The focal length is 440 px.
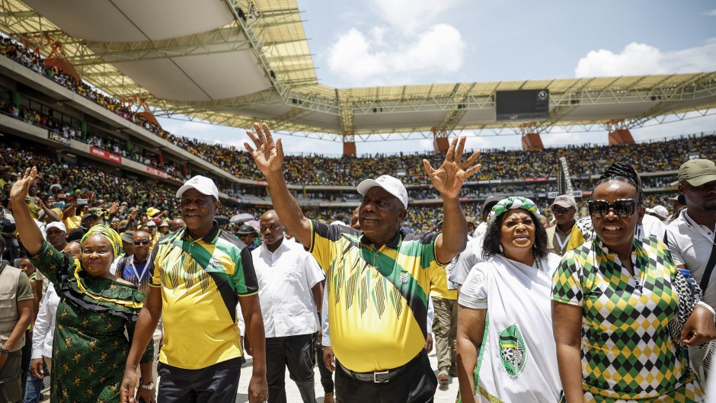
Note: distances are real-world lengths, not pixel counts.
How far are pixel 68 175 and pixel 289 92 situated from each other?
16.9 meters

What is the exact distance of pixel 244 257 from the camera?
2979 millimetres

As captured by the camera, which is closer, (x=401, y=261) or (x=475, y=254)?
(x=401, y=261)

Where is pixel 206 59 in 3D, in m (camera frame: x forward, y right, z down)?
(23.56, -8.11, -7.56)

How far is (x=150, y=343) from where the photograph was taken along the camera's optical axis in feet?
10.5

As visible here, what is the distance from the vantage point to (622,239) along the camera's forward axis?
1990mm

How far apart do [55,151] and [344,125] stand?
957 inches

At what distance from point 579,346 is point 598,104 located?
42.4m

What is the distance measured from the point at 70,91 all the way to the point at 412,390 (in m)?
24.5

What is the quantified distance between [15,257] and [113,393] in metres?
5.58

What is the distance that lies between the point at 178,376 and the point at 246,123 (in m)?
38.4

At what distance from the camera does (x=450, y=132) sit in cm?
4484

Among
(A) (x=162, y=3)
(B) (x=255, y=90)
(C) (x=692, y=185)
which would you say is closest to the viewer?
(C) (x=692, y=185)

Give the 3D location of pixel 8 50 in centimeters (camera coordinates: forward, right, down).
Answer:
(1744, -1379, -596)

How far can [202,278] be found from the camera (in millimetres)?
2830

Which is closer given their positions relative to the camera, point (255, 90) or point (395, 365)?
point (395, 365)

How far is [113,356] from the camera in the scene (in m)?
3.08

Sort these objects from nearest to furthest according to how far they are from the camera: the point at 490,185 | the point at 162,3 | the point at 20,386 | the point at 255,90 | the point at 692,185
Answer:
the point at 692,185, the point at 20,386, the point at 162,3, the point at 255,90, the point at 490,185

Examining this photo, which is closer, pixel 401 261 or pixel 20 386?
pixel 401 261

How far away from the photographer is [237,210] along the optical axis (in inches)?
1575

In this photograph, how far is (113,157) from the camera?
24.8m

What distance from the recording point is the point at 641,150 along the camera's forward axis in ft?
153

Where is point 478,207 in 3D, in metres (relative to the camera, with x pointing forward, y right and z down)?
(45.94, 12.56, 0.63)
